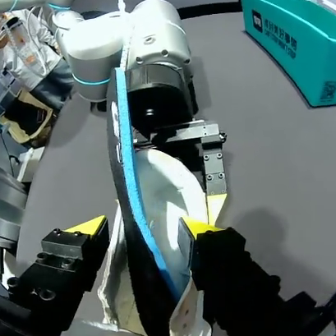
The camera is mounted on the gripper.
Q1. Camera-to-spot at pixel <35, 223> range? Report lengths in centimeters. Roughly is fine. Number only.
A1. 27

Q2. In terms of depth, which comes first from the camera: the spot at pixel <24, 130> or the spot at pixel <262, 27>?
A2. spot at pixel <262, 27>

Q3. Do you think the spot at pixel <39, 79> or the spot at pixel <196, 214> is closer to the camera?
A3. spot at pixel <196, 214>

Q4. which of the spot at pixel <90, 149> and the spot at pixel <102, 241> does the camera see from farther away
A4. spot at pixel <90, 149>

Q5. For the log: distance between the spot at pixel <24, 130> and the spot at pixel <90, 149>? Report lengths in centimeters. Roughly is fine. Number only.
A5. 181

